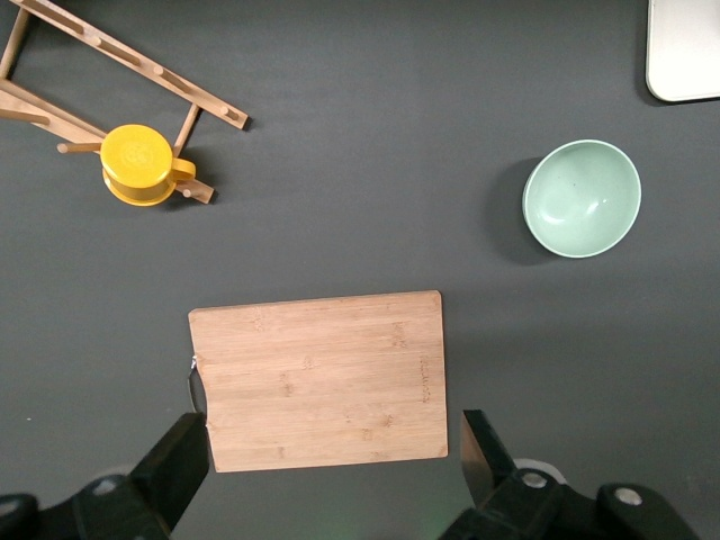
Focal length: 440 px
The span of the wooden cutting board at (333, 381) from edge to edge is 32.5 centimetres.
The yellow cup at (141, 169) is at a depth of 44.5 centimetres.
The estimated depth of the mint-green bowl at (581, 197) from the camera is 54.4 centimetres.
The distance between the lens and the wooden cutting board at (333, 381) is 58.7 centimetres.
